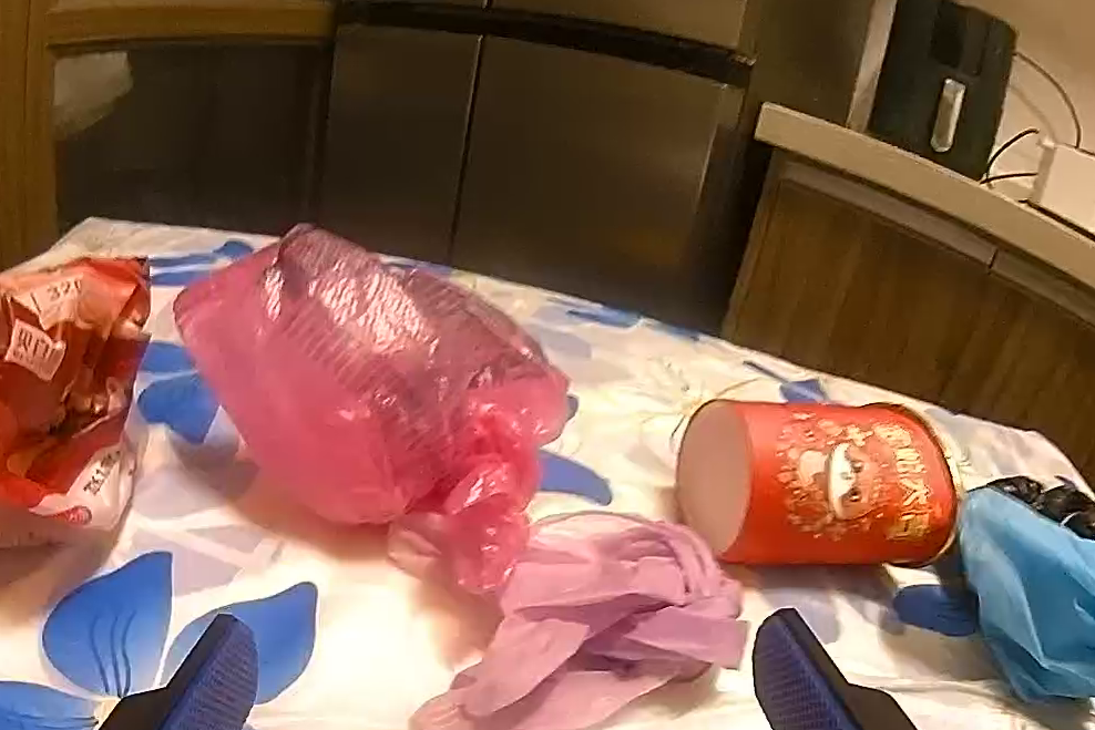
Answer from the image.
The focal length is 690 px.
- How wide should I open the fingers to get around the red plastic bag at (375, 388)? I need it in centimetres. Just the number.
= 7.7
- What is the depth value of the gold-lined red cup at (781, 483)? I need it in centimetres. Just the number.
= 19.2
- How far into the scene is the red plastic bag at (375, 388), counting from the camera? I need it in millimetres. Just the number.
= 176
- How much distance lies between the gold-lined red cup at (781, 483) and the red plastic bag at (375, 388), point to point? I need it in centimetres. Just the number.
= 12.0
